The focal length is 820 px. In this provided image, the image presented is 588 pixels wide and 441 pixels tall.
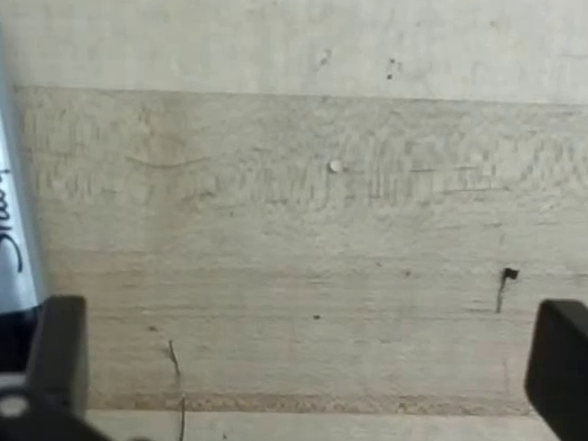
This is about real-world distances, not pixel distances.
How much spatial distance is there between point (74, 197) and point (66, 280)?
0.024 m

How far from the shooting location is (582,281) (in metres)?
0.261

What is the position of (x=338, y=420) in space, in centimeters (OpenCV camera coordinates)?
(1.3, 5.9, 24.9)

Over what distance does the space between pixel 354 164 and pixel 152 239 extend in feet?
0.204

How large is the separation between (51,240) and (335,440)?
0.338ft

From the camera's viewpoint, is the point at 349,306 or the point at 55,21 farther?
the point at 349,306

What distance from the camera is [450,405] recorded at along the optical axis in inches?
10.07

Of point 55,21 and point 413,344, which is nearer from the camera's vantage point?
point 55,21

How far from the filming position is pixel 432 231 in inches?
9.86

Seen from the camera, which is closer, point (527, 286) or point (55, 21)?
point (55, 21)

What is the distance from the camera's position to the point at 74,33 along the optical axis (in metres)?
0.225

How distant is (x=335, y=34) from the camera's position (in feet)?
0.788

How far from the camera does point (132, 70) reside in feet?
0.751

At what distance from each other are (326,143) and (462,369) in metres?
0.079

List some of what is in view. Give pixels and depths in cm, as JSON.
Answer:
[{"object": "wooden workbench", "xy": [332, 230], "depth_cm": 24.4}]

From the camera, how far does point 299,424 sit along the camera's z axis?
247 mm

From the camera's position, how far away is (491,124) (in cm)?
25.1

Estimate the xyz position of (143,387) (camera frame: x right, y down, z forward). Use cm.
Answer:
(-4.4, 4.9, 23.6)
